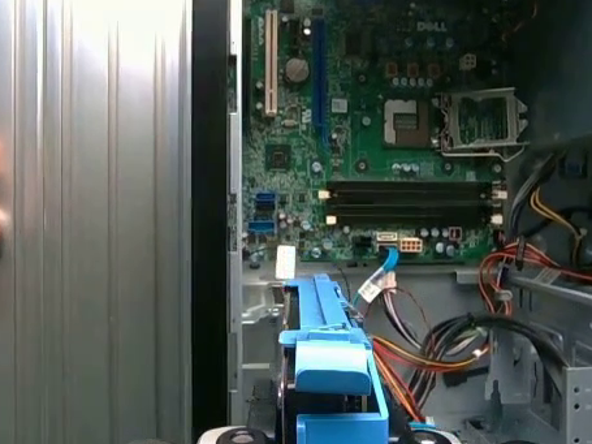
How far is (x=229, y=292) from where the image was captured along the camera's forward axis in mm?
280

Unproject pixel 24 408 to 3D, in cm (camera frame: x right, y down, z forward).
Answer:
(-23.3, 15.9, 44.0)

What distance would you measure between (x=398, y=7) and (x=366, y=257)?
0.706 ft

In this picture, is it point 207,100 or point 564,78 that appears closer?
point 207,100

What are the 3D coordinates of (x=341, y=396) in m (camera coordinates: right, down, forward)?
(0.011, 0.042, 0.127)

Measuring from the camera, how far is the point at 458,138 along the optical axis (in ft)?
1.425

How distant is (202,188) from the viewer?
273 mm

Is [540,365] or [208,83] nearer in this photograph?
[208,83]

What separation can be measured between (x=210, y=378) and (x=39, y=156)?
0.899ft

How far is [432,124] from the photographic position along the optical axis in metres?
0.439

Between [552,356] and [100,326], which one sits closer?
[552,356]

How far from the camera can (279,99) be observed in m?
0.429

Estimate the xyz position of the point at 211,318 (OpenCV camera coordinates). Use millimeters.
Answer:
(-45, 51, 275)

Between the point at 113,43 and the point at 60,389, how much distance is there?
30.2 cm

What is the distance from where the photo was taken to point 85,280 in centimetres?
44.2

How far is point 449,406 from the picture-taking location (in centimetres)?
46.3

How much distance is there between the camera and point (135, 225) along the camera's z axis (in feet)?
1.457

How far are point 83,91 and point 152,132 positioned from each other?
0.068 meters

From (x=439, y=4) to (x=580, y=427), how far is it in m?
0.337

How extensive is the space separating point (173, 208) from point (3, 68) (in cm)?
18.9

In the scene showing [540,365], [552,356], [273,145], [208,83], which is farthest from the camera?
[540,365]

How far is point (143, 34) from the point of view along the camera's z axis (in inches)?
17.29

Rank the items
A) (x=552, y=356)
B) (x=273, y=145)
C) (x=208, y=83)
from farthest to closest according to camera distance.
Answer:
(x=273, y=145)
(x=552, y=356)
(x=208, y=83)
